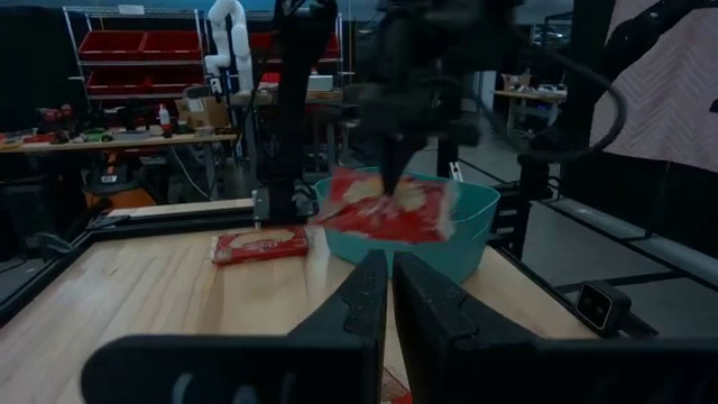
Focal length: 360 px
what is distance of the spot at 668,174 to the camera 2.2 metres
depth from camera for the spot at 669,136 2.1 metres
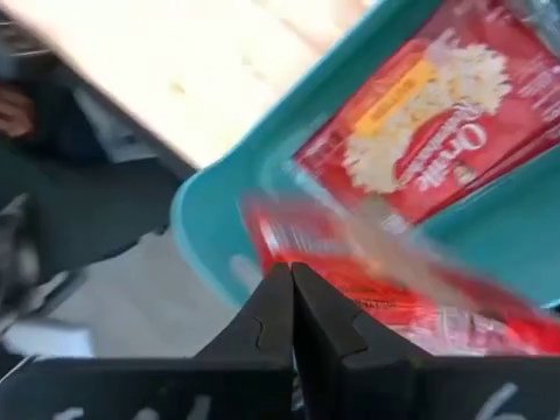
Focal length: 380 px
what is distance of the spot at 112,329 to the camera 1.3 metres
depth from camera for the spot at 359,82 0.3 metres
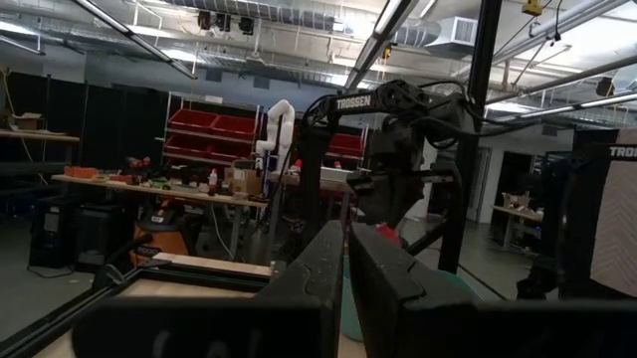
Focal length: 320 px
what is distance of the spot at 259,45 to the camera 4.5 metres
depth from camera for the spot at 89,173 2.9 metres
